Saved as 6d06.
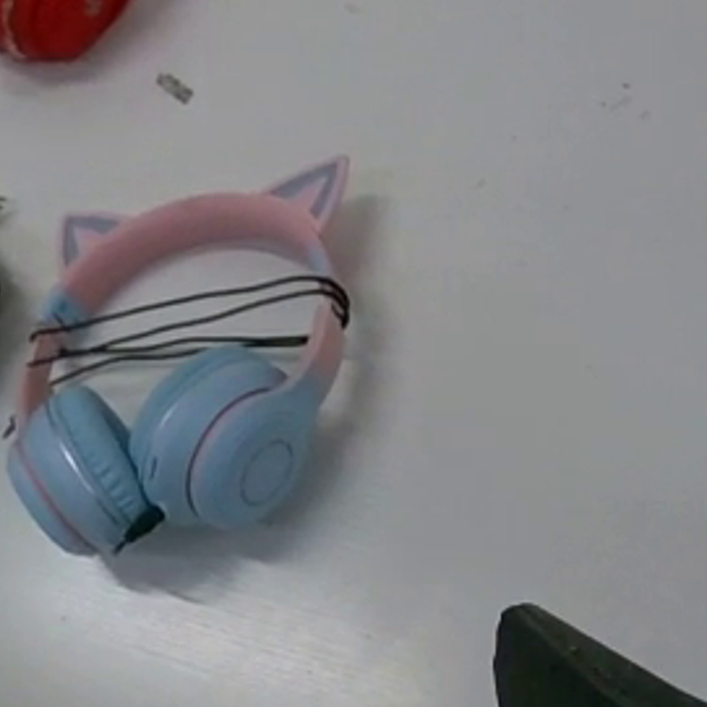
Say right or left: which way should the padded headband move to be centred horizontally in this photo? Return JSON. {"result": "right"}
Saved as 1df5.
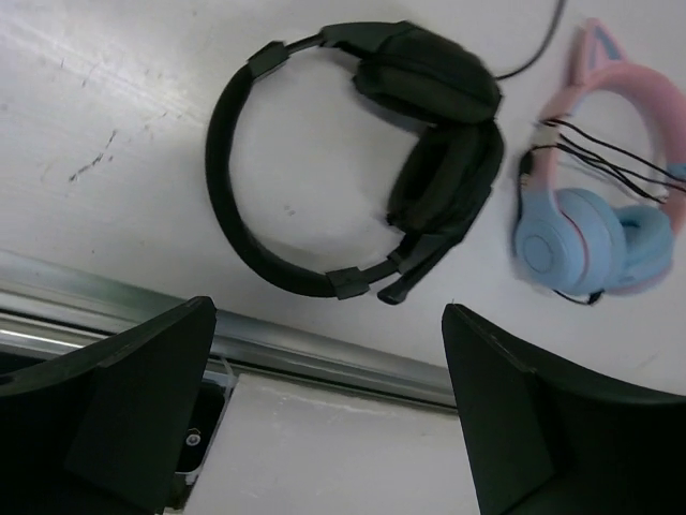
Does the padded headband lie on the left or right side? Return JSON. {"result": "right"}
